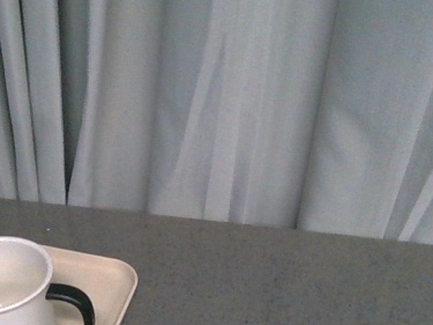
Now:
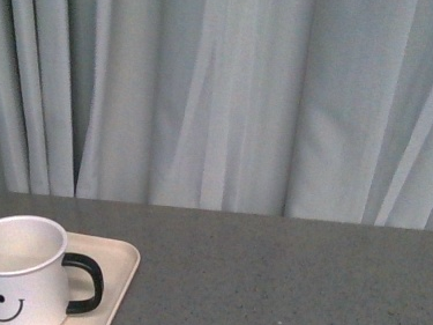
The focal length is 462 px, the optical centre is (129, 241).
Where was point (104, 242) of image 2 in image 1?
[97, 260]
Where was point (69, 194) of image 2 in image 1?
[61, 201]
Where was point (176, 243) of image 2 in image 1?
[177, 260]
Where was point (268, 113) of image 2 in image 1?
[282, 116]
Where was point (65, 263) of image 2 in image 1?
[49, 296]
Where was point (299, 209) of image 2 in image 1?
[315, 220]
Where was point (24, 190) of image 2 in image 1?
[11, 195]
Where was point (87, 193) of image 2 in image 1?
[80, 199]
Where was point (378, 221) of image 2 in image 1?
[403, 235]
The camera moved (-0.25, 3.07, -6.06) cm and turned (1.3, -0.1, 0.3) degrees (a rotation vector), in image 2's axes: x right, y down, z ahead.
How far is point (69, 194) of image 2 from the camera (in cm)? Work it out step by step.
Match in image 1: (61, 201)
Lens distortion: small
Without the rotation = (61, 201) rotated by (-1.3, 0.1, -0.3) degrees = (62, 212)
Disparity in y = 212 − 194 = 18 px
Pixels from centre = 212 − 241 = -29 px
Depth = (focal length × move down − pixels from centre × move ahead) ÷ disparity = (462 × 3.07 − (-29) × (-6.06)) ÷ 18 = (1418.34 − 175.74) ÷ 18 = 1242.6 ÷ 18 = 69.0 cm
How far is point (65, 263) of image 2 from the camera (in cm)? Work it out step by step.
Match in image 1: (49, 296)
Lens distortion: small
Without the rotation = (49, 296) rotated by (-1.3, 0.1, -0.3) degrees = (50, 307)
Disparity in y = 307 − 263 = 44 px
Pixels from centre = 307 − 241 = 66 px
Depth = (focal length × move down − pixels from centre × move ahead) ÷ disparity = (462 × 3.07 − 66 × (-6.06)) ÷ 44 = (1418.34 − (-399.96)) ÷ 44 = 1818.3 ÷ 44 = 41.3 cm
